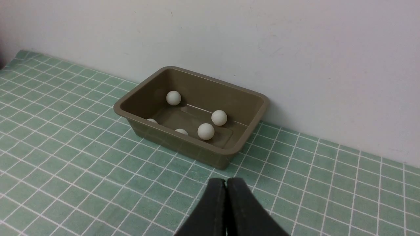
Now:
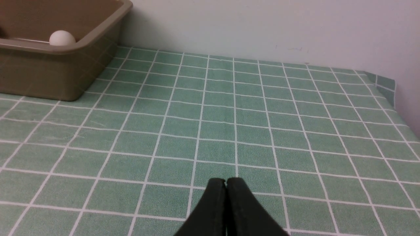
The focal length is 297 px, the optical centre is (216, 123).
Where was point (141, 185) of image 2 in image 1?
out of view
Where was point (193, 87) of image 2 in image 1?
[300, 171]
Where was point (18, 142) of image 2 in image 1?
[193, 197]
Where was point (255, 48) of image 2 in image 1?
[359, 142]
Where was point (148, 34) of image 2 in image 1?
[275, 116]
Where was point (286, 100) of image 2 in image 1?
[372, 201]
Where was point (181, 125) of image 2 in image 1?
[286, 206]
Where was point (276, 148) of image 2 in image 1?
out of view
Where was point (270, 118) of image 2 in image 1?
[353, 216]
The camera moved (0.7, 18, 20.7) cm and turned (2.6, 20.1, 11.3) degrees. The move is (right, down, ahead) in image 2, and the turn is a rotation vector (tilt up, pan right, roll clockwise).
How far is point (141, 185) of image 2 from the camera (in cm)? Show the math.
Same point in image 1: out of view, so can't triangulate
Depth ≈ 30.4 cm
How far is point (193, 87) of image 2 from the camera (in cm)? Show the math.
Same point in image 1: (300, 171)
Lens distortion: small
With the camera's turn undone = (300, 171) rotated by (-2.6, -20.1, -11.3) degrees = (203, 176)
Disparity in y = 176 - 87 = 89 px
Pixels from centre = 176 - 123 = 53 px
Depth = (focal length * move down - pixels from centre * move ahead) / disparity = (297 * 18 - 53 * 20.7) / 89 = (5346 - 1097.1) / 89 = 4248.9 / 89 = 47.7 cm
